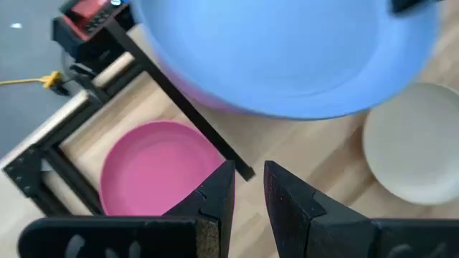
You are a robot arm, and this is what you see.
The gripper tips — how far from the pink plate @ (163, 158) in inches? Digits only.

12

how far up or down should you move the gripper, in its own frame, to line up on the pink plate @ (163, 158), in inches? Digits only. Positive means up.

-5

